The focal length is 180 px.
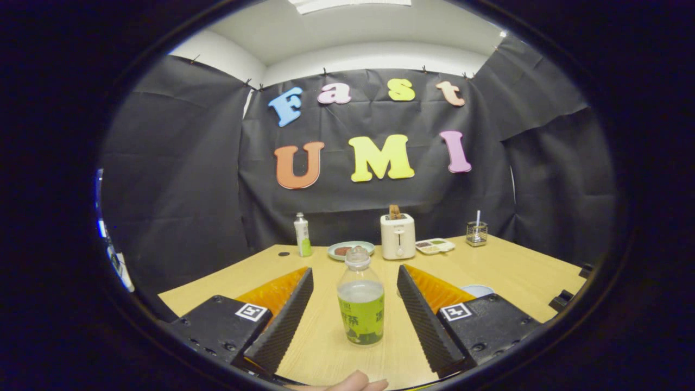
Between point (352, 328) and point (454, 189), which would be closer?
point (352, 328)

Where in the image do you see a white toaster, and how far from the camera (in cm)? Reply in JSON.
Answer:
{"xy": [397, 235], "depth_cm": 57.1}

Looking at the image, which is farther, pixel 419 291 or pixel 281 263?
pixel 281 263

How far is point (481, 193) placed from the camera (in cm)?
83.2

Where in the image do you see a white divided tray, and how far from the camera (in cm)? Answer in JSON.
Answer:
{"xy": [434, 246], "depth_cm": 63.0}

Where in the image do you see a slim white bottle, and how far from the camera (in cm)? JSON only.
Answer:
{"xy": [303, 235], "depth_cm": 67.9}

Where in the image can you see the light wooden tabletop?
(521, 271)

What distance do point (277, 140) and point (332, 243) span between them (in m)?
0.792

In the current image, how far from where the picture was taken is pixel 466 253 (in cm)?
50.6

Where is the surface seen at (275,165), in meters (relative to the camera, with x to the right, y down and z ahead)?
(-0.464, -0.232, 0.966)

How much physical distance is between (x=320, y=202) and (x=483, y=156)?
1049mm

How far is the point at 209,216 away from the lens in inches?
26.97

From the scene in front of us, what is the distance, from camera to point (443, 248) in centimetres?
58.0

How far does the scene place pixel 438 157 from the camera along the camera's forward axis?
0.878 m

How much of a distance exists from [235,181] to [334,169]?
62.0 centimetres

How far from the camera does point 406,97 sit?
94.2 cm

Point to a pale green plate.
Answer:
(368, 248)

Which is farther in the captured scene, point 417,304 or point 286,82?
point 286,82

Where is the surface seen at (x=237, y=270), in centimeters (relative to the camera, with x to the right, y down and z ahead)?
(-41.4, 29.5, 47.1)

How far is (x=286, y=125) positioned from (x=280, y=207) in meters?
0.606

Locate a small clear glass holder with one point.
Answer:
(476,233)

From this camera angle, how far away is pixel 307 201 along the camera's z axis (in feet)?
3.006

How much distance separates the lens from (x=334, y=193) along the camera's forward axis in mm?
912
